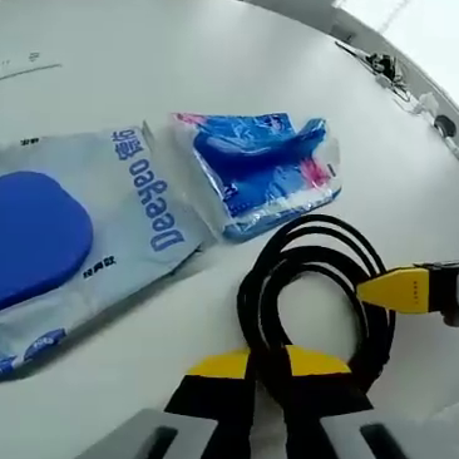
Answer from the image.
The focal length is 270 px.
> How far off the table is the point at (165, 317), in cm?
0.0 centimeters
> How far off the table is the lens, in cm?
13.1 centimeters
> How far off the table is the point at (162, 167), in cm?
2.1 centimeters
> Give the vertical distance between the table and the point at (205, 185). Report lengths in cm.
2.5 centimeters
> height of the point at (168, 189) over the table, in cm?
2.0 centimeters
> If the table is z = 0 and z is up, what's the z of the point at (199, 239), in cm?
1.8 centimeters
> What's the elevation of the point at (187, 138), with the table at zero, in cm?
3.1 centimeters
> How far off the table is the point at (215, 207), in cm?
1.7 centimeters
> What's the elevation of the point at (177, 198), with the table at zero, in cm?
2.0 centimeters
